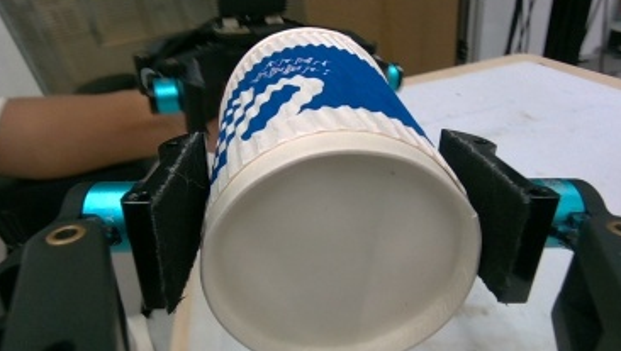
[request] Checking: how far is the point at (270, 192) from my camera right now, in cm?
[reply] It's about 7.2 centimetres away.
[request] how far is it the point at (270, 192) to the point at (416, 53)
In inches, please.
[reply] The distance is about 78.1 inches.
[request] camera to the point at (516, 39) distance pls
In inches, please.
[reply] The point at (516, 39) sits about 46.2 inches away.
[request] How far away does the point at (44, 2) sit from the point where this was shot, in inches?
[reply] Close to 74.8 inches.
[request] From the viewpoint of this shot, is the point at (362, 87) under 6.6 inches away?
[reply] yes
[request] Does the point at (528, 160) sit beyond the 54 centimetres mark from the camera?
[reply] no
